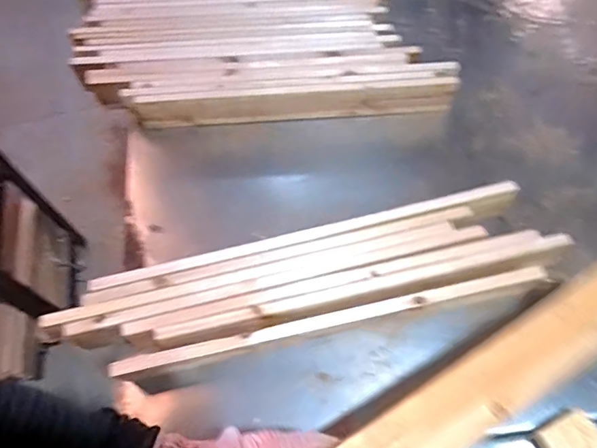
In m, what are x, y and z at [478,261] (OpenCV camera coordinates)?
(0.213, 0.044, 0.546)

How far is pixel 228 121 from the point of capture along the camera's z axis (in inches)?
29.44

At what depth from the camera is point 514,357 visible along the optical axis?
16.43 inches

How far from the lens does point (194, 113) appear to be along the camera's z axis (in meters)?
0.727

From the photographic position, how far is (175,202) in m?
0.696

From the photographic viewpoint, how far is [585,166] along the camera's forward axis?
680mm

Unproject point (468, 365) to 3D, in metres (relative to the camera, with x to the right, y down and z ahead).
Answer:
(0.151, 0.126, 0.413)

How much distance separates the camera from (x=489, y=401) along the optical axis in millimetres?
393

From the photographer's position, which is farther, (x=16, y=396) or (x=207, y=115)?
(x=207, y=115)

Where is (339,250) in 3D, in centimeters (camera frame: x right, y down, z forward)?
(5.0, 3.3, 56.1)

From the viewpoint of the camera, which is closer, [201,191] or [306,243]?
[306,243]

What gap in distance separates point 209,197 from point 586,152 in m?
0.568

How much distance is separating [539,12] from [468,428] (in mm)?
785

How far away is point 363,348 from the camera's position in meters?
0.567

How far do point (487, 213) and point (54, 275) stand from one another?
3.871 feet

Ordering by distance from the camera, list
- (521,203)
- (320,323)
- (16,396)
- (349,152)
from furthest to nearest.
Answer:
(349,152) → (521,203) → (320,323) → (16,396)

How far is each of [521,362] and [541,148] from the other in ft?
1.325

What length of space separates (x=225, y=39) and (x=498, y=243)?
21.44 inches

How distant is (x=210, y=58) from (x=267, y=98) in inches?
4.86

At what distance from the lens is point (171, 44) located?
789mm

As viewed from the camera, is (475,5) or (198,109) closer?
(198,109)

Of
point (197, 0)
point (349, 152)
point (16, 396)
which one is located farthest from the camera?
point (197, 0)

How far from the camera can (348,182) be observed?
68.6 centimetres
